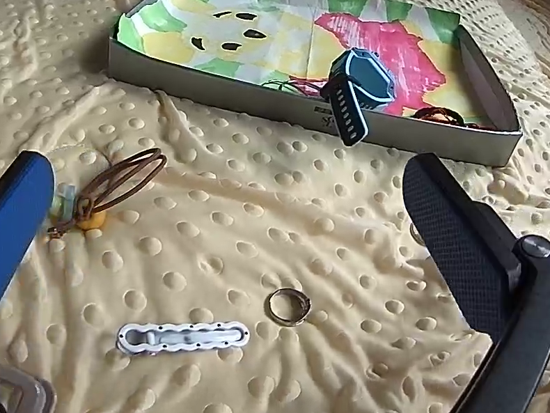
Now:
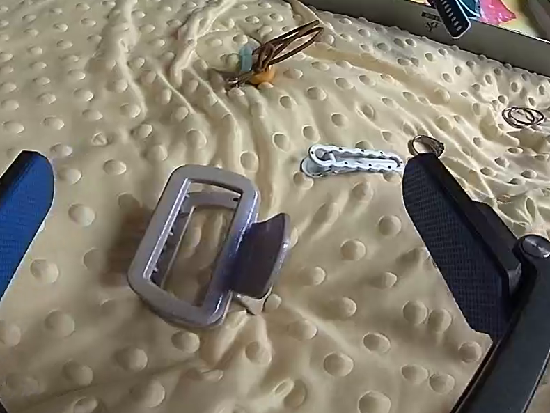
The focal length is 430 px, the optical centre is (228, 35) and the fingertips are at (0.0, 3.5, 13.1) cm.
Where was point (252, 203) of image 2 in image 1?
[39, 401]
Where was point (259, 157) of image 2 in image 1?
[67, 331]
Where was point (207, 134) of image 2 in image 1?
[14, 302]
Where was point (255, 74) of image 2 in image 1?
[78, 223]
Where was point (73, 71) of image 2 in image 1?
out of view
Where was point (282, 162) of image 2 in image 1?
[91, 340]
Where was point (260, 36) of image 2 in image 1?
[110, 153]
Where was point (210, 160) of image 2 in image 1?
[14, 334]
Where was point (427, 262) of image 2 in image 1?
out of view
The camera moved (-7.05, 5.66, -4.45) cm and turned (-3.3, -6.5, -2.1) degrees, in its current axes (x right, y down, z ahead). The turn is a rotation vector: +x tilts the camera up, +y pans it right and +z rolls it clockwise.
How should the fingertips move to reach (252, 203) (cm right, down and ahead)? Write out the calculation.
In image 1: (39, 401)
Lens distortion: too large to triangulate
Estimated depth: about 15.5 cm
Right of the camera: about 0.9 cm
Down from the camera: about 6.4 cm
Offset = (right, down, depth) - fingertips = (0.9, 6.4, 15.5) - (0.0, 3.5, 13.1) = (0.9, 2.9, 2.4) cm
Between the fingers? no
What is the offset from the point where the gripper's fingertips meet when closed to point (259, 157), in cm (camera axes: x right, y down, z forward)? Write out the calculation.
In image 1: (67, 331)
Lens distortion: too large to triangulate
Estimated depth: about 19.9 cm
Right of the camera: about 1.5 cm
Down from the camera: about 5.8 cm
Offset = (right, down, depth) - fingertips = (1.5, 5.8, 19.9) - (0.0, 3.5, 13.1) = (1.5, 2.3, 6.8) cm
Between the fingers? no
